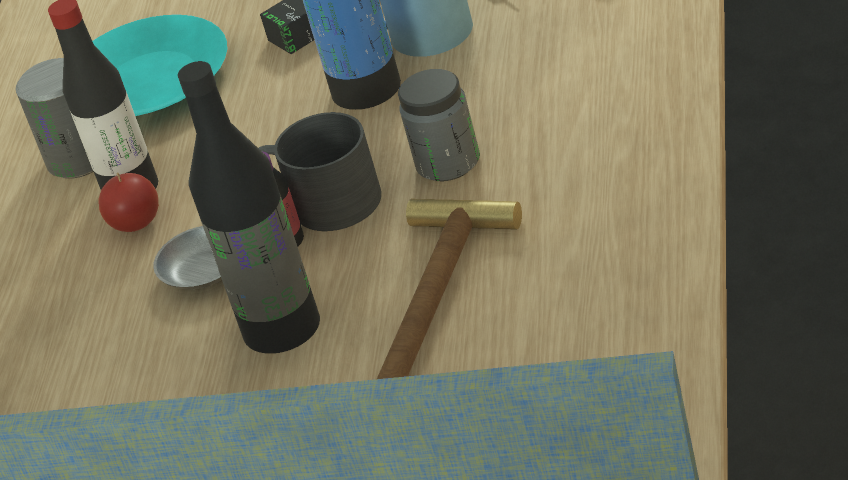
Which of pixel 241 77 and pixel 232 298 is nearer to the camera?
pixel 232 298

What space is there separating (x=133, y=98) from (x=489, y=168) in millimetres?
456

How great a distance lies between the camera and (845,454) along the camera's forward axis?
10.358 feet

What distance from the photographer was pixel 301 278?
216.4 cm

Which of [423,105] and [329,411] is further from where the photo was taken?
[423,105]

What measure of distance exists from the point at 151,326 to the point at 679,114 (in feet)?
1.853

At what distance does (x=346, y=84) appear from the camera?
2445 mm

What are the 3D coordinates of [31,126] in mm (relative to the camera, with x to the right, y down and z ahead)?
(-412, -119, 2449)

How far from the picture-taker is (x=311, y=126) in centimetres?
233.8

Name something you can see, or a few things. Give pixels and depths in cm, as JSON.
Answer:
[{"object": "bowl", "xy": [187, 261], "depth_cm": 231.8}, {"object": "bottle", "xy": [98, 101], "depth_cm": 233.9}]

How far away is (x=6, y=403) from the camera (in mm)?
2216

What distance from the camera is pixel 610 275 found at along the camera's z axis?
85.39 inches

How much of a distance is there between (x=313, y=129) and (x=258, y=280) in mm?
260

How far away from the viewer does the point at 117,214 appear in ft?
7.706

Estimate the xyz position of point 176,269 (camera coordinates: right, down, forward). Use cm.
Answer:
(-24.5, 2.9, 231.1)

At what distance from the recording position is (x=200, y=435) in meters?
1.647

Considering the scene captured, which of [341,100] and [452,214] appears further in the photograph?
[341,100]

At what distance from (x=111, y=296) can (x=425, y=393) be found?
0.774 m
